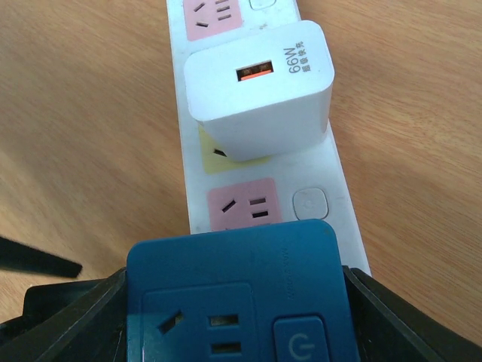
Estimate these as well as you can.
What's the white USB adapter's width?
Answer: 4.9 cm.
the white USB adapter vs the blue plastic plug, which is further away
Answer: The white USB adapter.
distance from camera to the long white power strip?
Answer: 13.8 cm.
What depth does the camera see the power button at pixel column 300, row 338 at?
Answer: 7.0 cm.
